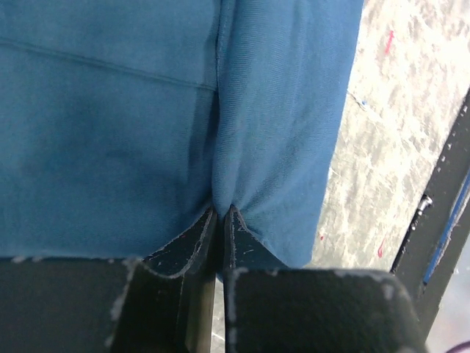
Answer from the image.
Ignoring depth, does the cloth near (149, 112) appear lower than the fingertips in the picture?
No.
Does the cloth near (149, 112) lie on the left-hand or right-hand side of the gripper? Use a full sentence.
Aligning the TCP with the cloth near (149, 112) requires a shift to the left.
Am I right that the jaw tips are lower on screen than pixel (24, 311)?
No.
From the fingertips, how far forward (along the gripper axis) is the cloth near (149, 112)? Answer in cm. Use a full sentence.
The along-axis distance from the fingertips to the cloth near (149, 112) works out to 1.8 cm.
